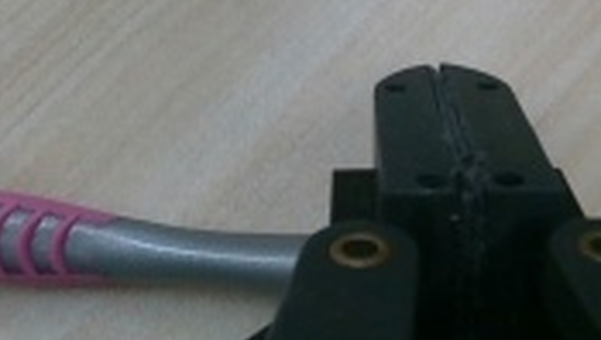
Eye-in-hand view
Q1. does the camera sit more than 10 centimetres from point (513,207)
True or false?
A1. false

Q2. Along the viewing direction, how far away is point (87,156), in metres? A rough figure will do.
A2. around 0.13 metres

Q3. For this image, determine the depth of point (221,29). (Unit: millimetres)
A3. around 131 millimetres

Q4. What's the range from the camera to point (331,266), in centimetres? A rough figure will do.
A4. around 7 centimetres

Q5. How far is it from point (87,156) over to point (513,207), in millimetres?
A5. around 77 millimetres

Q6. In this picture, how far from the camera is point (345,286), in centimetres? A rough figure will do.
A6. around 7 centimetres

